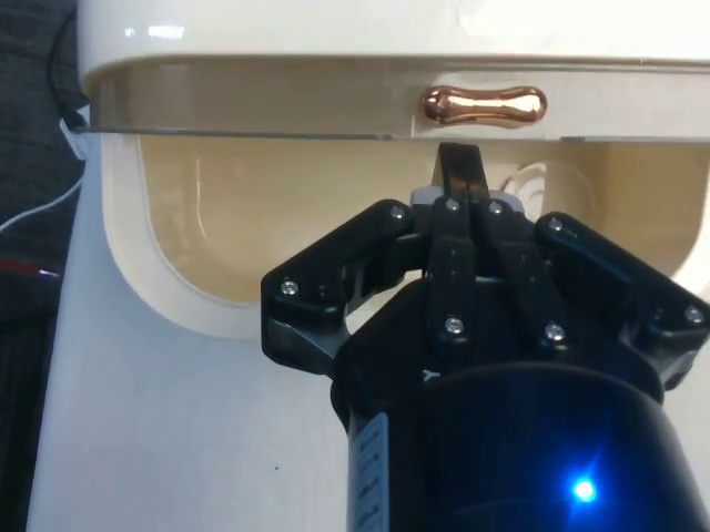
The distance from the camera to the handle at (x=483, y=105) is 24.1 cm.
The distance from the camera to point (x=73, y=144) is 126.4 cm.
The distance from the camera to point (x=638, y=78) is 24.3 cm.
The distance from the camera to point (x=181, y=40) is 23.3 cm.
The distance from the camera to point (x=267, y=257) is 50.8 cm.
